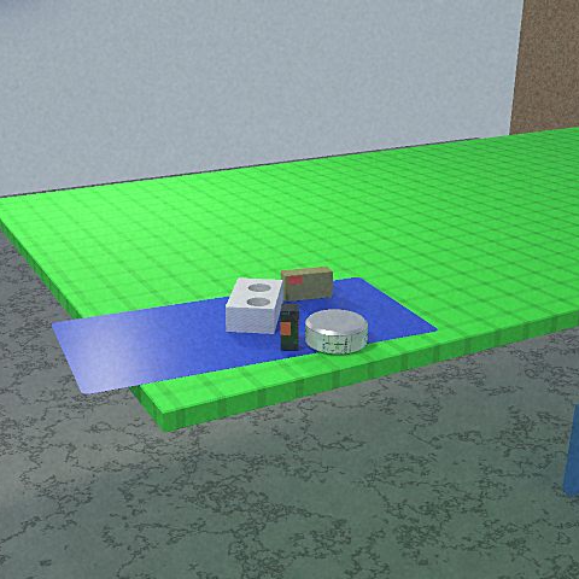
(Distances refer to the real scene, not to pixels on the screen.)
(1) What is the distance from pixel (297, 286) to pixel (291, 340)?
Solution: Approx. 18.2 cm.
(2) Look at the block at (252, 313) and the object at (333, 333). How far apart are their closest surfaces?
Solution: Approx. 4.8 cm.
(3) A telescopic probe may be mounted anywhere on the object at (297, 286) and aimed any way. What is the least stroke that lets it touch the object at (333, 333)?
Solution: Approx. 12.0 cm.
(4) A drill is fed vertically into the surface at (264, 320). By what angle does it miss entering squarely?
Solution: Approx. 90 deg.
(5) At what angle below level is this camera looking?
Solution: Approx. 21 deg.
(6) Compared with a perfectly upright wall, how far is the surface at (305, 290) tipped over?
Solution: Approx. 0 deg.
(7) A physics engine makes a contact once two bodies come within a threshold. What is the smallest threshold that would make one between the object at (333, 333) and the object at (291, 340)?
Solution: Approx. 0.9 cm.
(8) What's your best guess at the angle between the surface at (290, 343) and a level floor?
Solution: Approx. 90 deg.
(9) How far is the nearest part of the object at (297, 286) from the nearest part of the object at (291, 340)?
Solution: Approx. 15.1 cm.
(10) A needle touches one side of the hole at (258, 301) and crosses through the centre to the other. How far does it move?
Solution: Approx. 3.5 cm.
